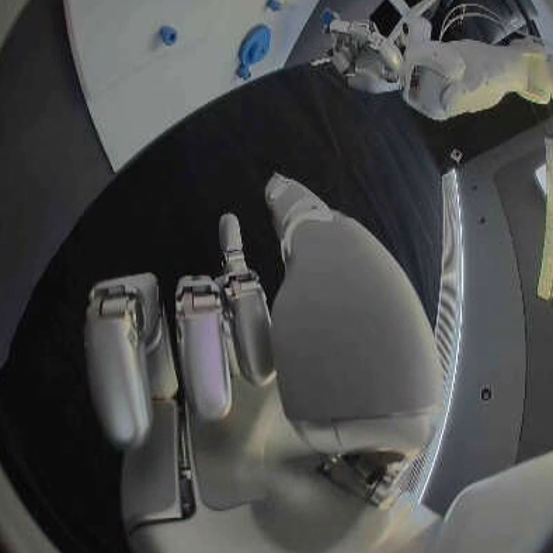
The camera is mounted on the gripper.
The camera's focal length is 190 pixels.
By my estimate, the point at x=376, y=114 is 1.123 m from the camera.
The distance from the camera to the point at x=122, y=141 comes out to 0.157 m.
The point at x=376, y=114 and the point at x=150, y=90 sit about 1.599 m from each other.
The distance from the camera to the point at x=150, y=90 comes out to 0.140 m.
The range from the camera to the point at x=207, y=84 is 0.210 m.
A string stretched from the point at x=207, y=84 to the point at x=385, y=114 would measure 1.685 m.
